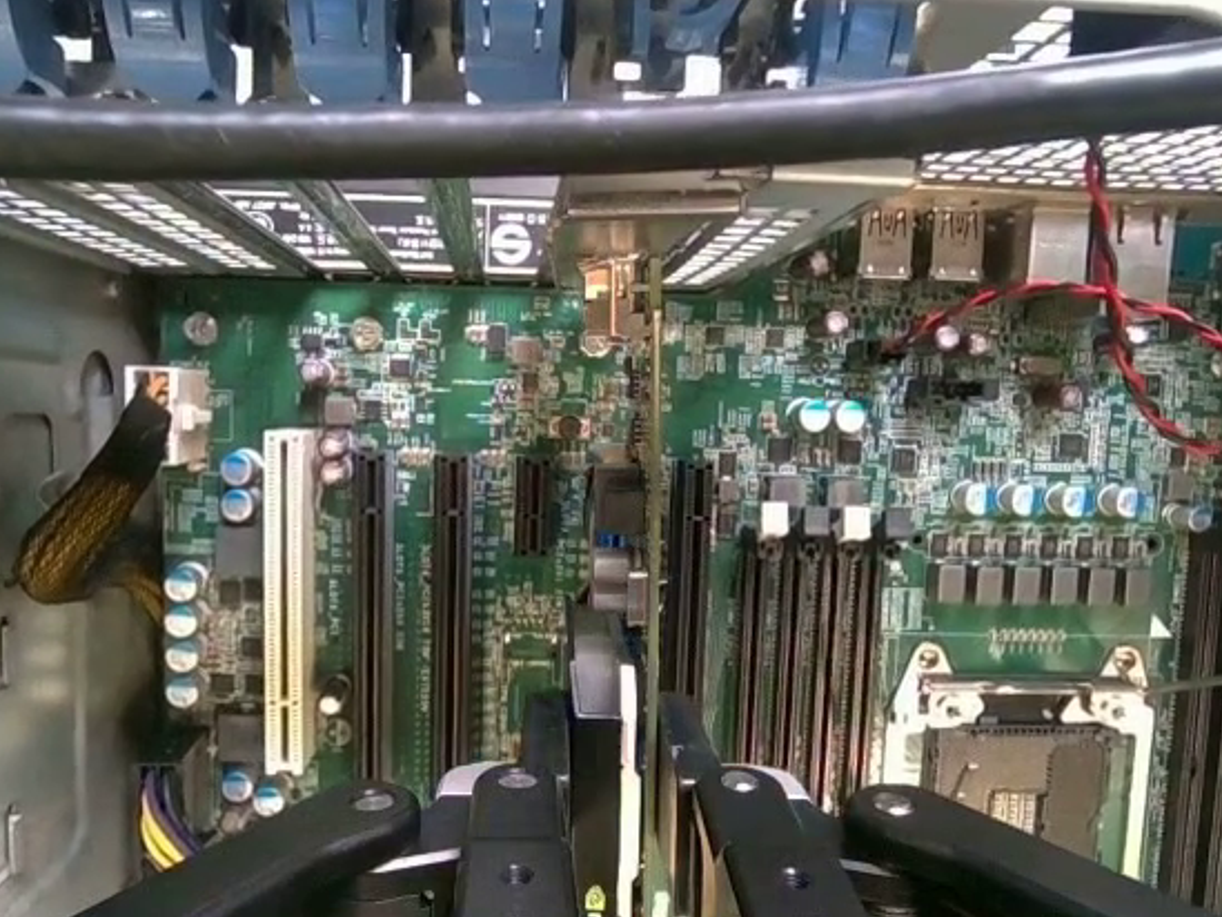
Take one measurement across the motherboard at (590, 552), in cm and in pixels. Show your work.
Actual size ~ 27.3 cm
Endpoints: (165, 531), (1186, 582)
Size in pixels = sqrt((1186 - 165)**2 + (582 - 531)**2) = 1022 px
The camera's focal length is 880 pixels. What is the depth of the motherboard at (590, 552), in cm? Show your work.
Depth = focal length * actual size / size in pixels = 880 * 27.3 / 1022 = 23.5 cm
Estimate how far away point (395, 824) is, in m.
0.101
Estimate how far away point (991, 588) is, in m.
0.227
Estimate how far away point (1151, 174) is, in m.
0.176
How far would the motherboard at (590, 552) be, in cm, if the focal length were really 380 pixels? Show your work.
Depth = focal length * actual size / size in pixels = 380 * 27.3 / 1022 = 10.2 cm
